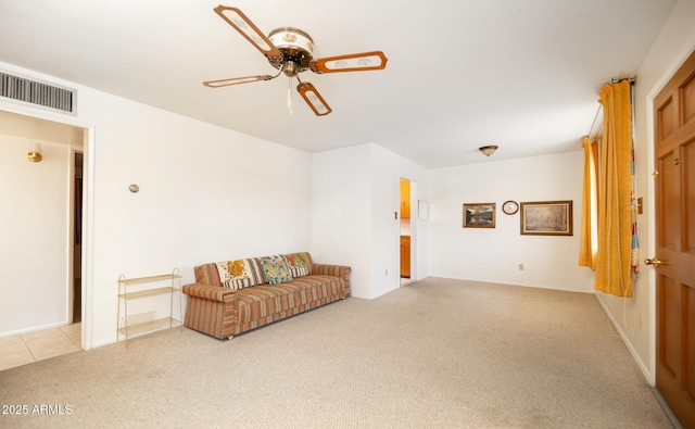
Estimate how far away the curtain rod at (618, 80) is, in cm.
276.0
